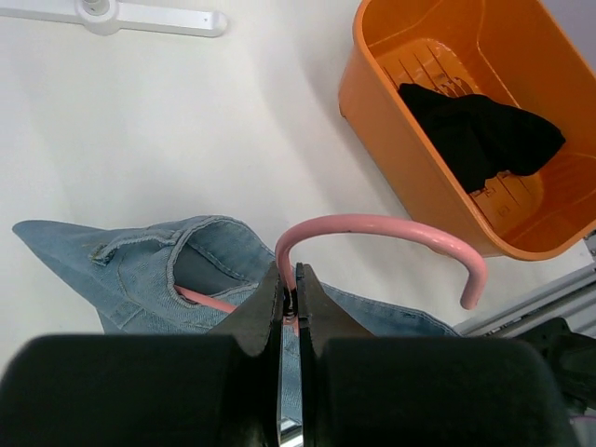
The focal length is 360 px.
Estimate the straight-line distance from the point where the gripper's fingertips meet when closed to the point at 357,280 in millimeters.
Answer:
398

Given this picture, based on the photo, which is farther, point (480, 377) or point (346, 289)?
point (346, 289)

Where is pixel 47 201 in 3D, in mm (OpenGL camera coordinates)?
(-340, 34, -484)

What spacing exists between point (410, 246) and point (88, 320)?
1.513ft

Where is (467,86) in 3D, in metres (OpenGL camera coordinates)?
(0.287, 0.240, -0.612)

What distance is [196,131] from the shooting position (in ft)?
1.769

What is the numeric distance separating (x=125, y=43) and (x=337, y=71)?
0.335m

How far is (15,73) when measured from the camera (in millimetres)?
512

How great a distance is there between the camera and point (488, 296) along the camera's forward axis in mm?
564

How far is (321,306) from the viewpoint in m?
0.102

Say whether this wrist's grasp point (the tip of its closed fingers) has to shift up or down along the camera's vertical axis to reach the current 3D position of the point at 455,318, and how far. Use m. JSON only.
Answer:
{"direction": "down", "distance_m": 0.120}

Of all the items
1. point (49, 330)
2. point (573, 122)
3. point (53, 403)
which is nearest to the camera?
point (53, 403)

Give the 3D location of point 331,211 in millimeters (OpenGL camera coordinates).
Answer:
(49, 23, -550)

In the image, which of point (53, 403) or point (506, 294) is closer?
point (53, 403)

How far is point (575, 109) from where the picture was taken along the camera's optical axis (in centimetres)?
50.9

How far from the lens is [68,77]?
1.717ft

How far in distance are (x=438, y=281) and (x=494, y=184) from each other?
7.32 inches

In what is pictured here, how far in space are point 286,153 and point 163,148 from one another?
7.09 inches

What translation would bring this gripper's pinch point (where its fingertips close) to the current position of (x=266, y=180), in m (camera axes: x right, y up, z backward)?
(-0.047, 0.089, -0.393)

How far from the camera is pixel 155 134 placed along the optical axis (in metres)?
0.528

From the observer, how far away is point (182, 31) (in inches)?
22.03

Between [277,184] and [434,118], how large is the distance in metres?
0.249

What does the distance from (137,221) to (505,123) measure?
0.564m

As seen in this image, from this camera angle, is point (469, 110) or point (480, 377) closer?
point (480, 377)

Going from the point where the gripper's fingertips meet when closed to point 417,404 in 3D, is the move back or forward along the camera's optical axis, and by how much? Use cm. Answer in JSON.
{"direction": "back", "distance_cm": 11.4}

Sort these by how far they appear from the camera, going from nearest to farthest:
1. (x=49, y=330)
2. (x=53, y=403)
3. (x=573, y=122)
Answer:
(x=53, y=403) < (x=49, y=330) < (x=573, y=122)

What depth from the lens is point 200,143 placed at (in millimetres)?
537
